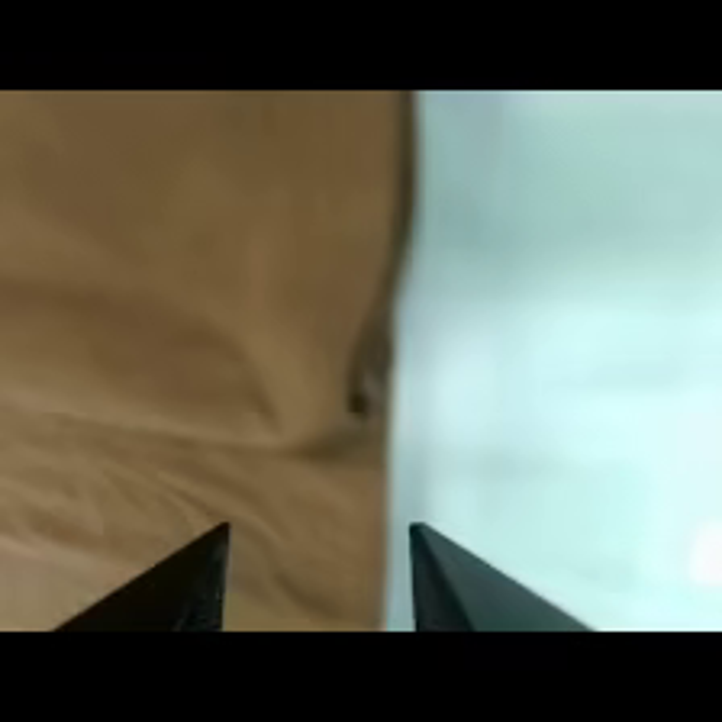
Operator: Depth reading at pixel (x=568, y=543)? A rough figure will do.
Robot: ~20 cm
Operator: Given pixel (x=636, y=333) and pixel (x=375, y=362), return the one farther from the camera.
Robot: Pixel (x=375, y=362)
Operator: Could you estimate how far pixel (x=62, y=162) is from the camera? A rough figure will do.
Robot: ~20 cm
